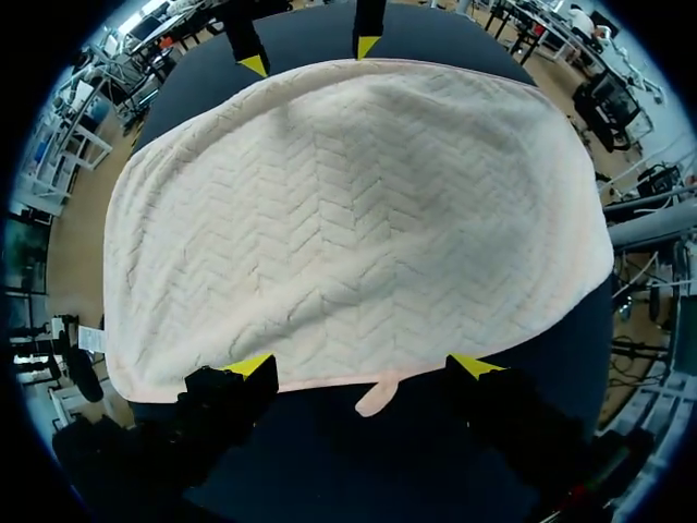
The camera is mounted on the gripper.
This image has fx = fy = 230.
Say the depth of the spot at pixel (294, 457).
Answer: 14.7 cm
Roughly how far is the spot at pixel (303, 192) from the spot at pixel (456, 341) in the actual scene?
Answer: 16.4 cm
Looking at this photo, what's the depth of the spot at pixel (512, 294)?
Answer: 16.5 cm
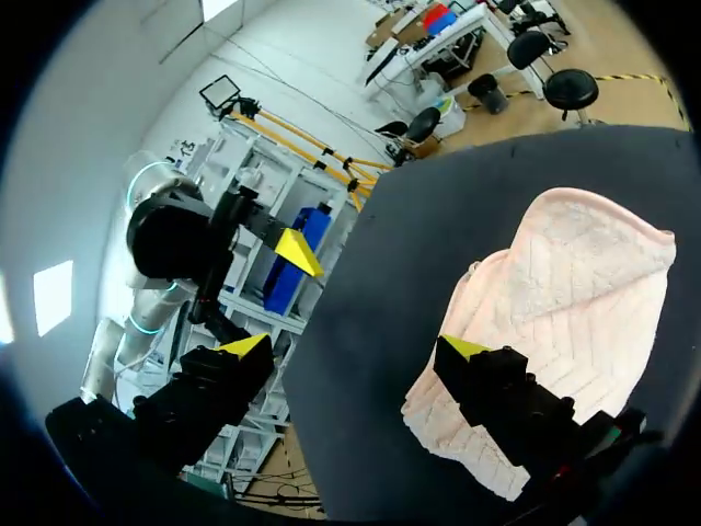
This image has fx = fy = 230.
Say the depth of the spot at pixel (390, 376).
Answer: 29.2 cm
Roughly how far is the spot at pixel (253, 277) from the spot at pixel (221, 227) in the actual scene?
Answer: 206.8 cm
Looking at this photo, what's the depth of the spot at pixel (280, 239)?
Answer: 16.7 cm
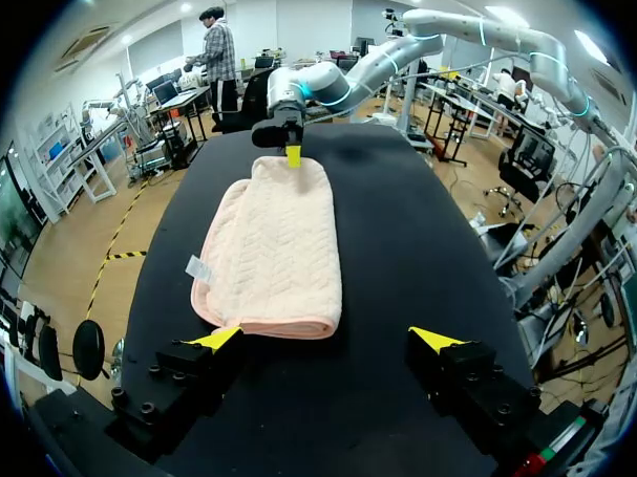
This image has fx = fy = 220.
Say the depth of the spot at pixel (401, 247).
Answer: 36.0 cm
Roughly how far is the spot at pixel (287, 120) from the spot at pixel (242, 289) in the actual scene?
Answer: 33.7 cm
Looking at this photo, what's the depth of the spot at pixel (242, 289)?
Answer: 29.0 cm
